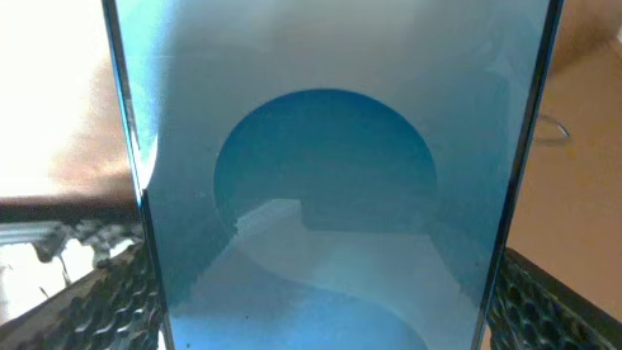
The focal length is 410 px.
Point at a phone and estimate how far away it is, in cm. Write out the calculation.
Pixel: (330, 39)
Edges: (126, 129), (529, 135)
Apparent size = √((529 − 126)² + (135 − 129)²) = 403 px
Actual size ≈ 7.4 cm
Depth = focal length × actual size ÷ apparent size = 410 × 7.4 ÷ 403 = 7.5 cm
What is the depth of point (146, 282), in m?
0.085
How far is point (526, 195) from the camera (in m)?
0.855
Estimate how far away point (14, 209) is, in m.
0.427
